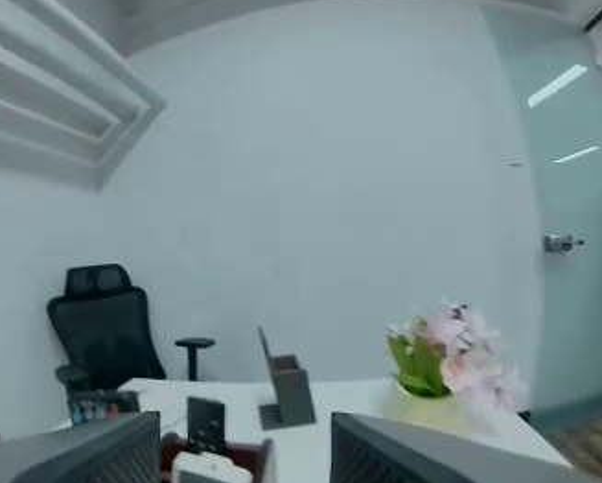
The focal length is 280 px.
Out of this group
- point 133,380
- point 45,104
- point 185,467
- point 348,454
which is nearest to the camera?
point 348,454

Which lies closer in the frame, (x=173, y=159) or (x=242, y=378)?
(x=242, y=378)

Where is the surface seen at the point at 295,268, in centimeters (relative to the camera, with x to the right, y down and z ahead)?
(-2.4, 12.3, 129.3)

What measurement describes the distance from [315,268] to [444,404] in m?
0.991

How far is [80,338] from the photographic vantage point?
0.966 meters

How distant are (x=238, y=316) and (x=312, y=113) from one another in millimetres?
1061

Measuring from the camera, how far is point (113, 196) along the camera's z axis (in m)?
1.402

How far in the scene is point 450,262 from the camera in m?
1.247

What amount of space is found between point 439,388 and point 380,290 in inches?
38.10

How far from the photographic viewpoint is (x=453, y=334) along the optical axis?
1.044 ft

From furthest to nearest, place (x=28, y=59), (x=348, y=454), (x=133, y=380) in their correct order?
(x=28, y=59) → (x=133, y=380) → (x=348, y=454)

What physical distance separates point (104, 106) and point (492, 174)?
6.698 ft

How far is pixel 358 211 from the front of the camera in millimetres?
1296

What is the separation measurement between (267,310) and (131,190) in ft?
3.360

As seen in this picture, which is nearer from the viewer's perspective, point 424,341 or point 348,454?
point 348,454

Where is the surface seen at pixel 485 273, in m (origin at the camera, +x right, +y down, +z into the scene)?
(0.875, 0.129, 1.228)

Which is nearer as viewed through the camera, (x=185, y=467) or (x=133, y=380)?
(x=185, y=467)

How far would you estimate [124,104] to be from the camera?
132.0 centimetres

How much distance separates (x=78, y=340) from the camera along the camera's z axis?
0.955m

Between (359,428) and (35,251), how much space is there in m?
1.494

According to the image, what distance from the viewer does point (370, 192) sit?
129.9 cm

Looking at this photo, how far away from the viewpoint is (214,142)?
1374 millimetres

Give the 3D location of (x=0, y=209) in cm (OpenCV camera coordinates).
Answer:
(-125.4, -19.2, 78.1)
